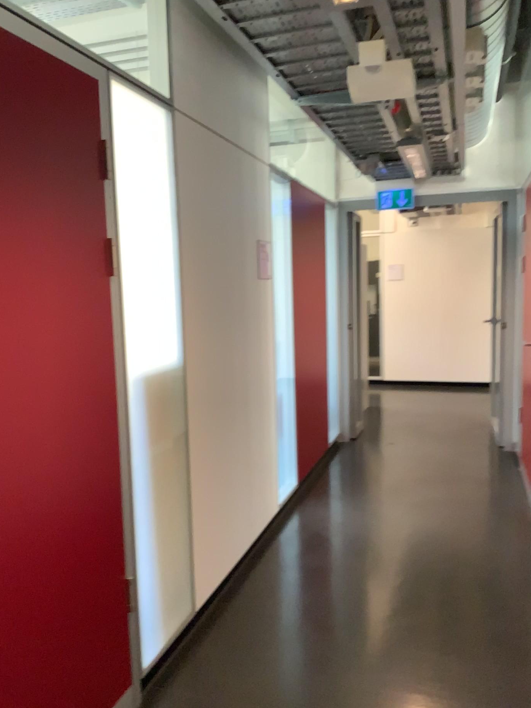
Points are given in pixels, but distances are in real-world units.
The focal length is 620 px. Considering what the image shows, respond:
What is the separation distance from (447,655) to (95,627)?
4.44 feet

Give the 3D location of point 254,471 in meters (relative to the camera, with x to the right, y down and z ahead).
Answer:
(-0.06, 0.65, 3.41)

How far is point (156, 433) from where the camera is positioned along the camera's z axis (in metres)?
2.33

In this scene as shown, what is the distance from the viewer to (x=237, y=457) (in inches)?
124

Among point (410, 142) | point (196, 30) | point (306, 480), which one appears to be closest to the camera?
point (196, 30)

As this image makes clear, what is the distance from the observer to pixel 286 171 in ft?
14.2

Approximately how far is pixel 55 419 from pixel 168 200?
1.04 meters

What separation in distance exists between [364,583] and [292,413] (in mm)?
1409

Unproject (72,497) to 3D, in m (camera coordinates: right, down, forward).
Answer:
(-0.56, 0.42, 1.81)

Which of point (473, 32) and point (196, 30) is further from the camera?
point (196, 30)

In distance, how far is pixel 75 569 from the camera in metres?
1.83

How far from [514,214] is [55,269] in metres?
3.88

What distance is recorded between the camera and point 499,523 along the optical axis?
369 centimetres

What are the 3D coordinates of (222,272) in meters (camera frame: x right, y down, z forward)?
(-0.20, -0.39, 2.94)

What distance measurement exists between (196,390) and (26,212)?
122cm

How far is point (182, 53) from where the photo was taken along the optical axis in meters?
2.51

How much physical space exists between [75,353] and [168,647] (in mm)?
1270

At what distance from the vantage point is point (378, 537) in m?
3.50

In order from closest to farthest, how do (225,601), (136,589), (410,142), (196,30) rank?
(136,589) → (196,30) → (225,601) → (410,142)

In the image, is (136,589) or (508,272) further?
(508,272)

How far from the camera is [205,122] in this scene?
2722mm

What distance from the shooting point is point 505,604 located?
2.77 meters

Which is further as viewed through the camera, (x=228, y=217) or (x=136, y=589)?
(x=228, y=217)
